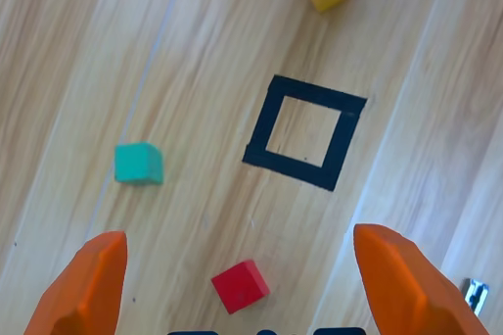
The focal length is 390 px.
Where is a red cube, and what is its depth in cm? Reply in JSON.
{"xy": [241, 285], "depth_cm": 37.5}
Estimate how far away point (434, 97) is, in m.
0.375
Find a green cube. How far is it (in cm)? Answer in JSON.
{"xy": [138, 166], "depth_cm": 41.6}
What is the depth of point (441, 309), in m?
0.091
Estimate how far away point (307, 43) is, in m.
0.414
